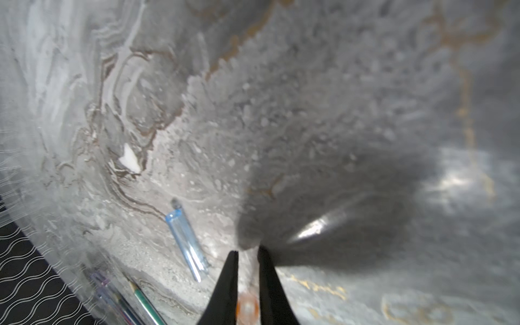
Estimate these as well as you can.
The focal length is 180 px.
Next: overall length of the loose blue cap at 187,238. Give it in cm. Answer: roughly 5 cm
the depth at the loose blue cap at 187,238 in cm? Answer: roughly 12 cm
